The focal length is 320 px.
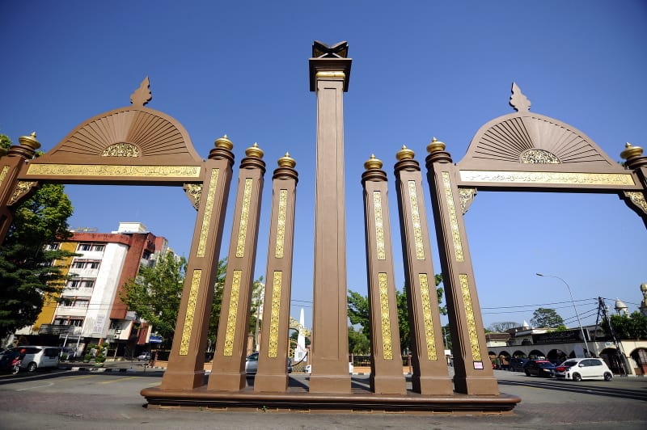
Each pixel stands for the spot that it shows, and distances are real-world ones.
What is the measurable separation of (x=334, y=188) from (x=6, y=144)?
50.7 ft

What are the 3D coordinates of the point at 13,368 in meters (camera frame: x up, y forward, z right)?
(-6.45, 13.47, -12.99)

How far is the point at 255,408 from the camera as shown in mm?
5211

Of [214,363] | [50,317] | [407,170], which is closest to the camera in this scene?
[214,363]

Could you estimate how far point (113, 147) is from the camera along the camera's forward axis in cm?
779

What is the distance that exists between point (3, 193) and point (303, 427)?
8.40m

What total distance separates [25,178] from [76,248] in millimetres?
29022

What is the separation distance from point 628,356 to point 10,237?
34897 millimetres

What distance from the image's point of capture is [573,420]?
505 centimetres

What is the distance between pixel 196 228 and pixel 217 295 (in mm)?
13036

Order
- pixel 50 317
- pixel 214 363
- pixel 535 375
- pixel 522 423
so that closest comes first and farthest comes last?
pixel 522 423
pixel 214 363
pixel 535 375
pixel 50 317

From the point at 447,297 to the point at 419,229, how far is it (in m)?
1.47

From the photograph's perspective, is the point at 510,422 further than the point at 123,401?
No

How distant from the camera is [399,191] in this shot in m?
7.27

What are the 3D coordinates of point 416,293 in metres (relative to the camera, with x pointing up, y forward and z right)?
(-1.52, 6.20, 1.79)

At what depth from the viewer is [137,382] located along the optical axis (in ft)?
34.8

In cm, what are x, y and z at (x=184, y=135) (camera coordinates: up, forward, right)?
(191, 770, -332)

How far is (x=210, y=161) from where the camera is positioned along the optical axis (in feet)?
23.9

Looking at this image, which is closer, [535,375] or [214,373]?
[214,373]

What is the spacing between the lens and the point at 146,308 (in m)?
18.5

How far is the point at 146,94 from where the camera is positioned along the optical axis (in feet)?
27.7

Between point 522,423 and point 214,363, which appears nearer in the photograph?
point 522,423

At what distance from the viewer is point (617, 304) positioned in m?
29.1
